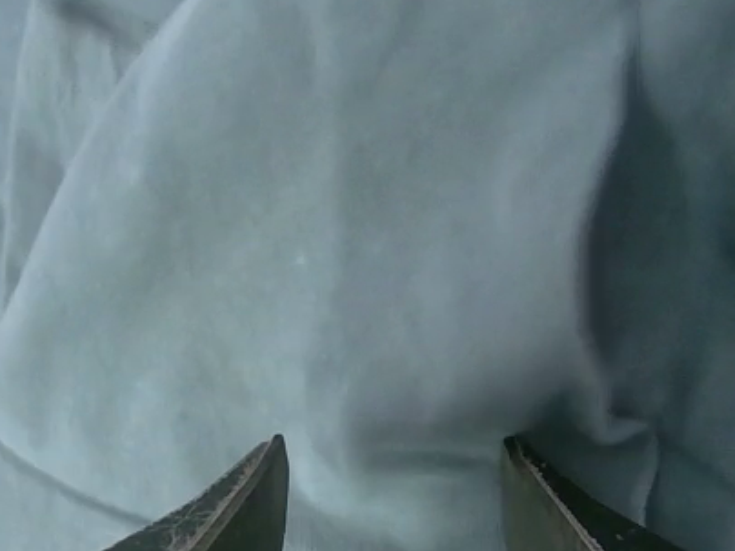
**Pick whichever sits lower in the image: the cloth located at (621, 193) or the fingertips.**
The fingertips

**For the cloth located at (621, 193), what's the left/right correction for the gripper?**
4.1cm to the right

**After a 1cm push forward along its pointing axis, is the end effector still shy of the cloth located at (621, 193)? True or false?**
True

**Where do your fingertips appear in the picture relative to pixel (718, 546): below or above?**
Above

